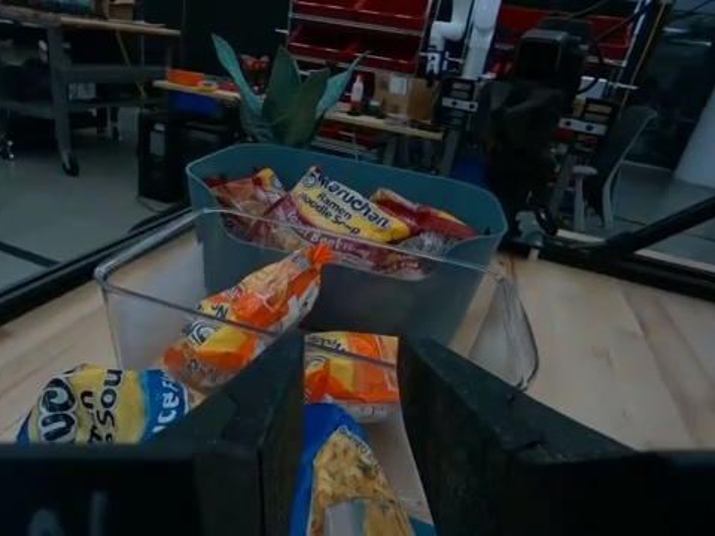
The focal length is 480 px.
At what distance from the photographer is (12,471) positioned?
0.104ft

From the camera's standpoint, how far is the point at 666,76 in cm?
458.4

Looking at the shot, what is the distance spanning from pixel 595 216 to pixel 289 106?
2768mm

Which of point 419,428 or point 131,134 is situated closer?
point 419,428

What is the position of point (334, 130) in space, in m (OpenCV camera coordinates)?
(-0.135, -0.772, 2.709)

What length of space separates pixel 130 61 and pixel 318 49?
1350 millimetres

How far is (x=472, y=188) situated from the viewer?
454 millimetres

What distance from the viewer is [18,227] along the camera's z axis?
215.9cm

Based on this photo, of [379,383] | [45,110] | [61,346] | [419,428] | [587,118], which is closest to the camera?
[419,428]

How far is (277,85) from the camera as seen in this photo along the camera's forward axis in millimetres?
545

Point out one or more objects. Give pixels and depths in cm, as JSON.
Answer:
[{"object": "blue-and-yellow packets", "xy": [90, 410], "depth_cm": 16.1}, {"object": "dark red packets", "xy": [334, 209], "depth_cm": 41.9}]

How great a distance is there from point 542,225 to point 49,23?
10.448ft

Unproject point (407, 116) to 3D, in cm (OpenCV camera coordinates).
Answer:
(26.7, -82.8, 268.2)

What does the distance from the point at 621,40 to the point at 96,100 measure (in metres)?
3.671

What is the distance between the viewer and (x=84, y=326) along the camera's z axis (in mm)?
359

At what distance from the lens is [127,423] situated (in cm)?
16.1

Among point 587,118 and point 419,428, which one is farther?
point 587,118

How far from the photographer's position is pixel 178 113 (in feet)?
8.873
